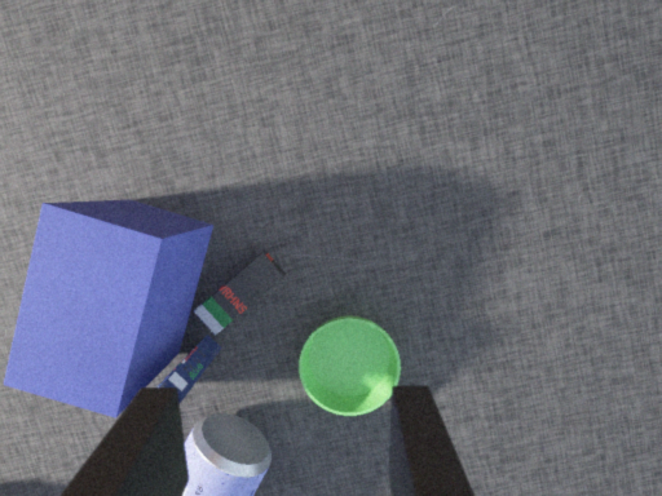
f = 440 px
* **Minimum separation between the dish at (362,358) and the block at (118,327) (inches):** 3.1
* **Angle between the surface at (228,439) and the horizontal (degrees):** 90
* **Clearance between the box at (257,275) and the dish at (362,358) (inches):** 1.5
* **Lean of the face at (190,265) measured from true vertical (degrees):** 0
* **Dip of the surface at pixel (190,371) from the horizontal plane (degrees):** 90
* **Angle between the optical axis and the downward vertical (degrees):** 8
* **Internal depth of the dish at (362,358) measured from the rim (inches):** 0.6
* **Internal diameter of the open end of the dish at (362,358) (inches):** 2.4
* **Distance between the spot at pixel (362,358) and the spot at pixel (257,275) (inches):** 3.5
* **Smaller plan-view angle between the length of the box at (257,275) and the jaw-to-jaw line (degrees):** 40
